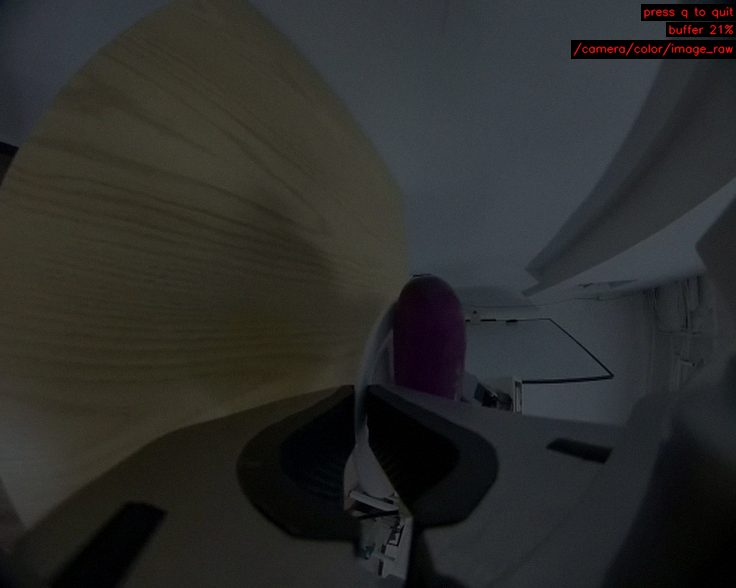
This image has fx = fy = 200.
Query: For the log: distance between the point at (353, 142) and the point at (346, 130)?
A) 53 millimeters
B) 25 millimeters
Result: B) 25 millimeters
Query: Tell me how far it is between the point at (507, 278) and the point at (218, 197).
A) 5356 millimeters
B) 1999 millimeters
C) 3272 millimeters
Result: B) 1999 millimeters
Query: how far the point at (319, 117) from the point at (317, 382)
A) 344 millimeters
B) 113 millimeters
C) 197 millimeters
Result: A) 344 millimeters
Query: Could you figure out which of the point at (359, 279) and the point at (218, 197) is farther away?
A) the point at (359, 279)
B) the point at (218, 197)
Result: A) the point at (359, 279)
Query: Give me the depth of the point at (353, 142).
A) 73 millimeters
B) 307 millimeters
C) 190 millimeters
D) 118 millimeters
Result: B) 307 millimeters
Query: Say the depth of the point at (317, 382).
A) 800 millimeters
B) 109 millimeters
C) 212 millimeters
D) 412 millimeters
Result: C) 212 millimeters
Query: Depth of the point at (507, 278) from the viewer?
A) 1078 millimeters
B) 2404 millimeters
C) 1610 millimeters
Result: C) 1610 millimeters
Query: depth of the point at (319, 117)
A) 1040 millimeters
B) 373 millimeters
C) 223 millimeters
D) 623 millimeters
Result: C) 223 millimeters
